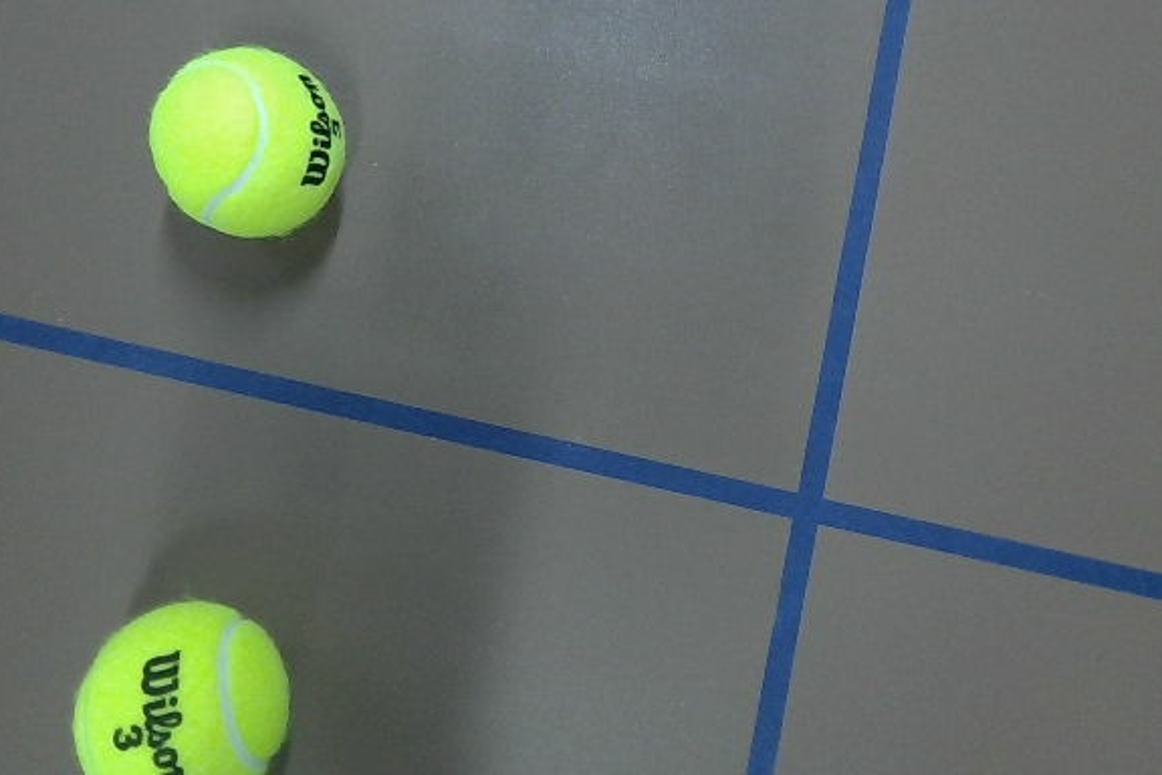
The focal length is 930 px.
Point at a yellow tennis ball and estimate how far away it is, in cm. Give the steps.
Pixel: (245, 128)
Edge pixels: (150, 142), (343, 142)
Size in pixels = 343 - 150 = 193 px
Real size: about 6.6 cm
Distance = focal length * real size / size in pixels = 930 * 6.6 / 193 = 31.8 cm
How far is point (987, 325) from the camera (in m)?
0.374
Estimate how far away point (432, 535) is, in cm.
35.9
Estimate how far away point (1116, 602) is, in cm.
36.0
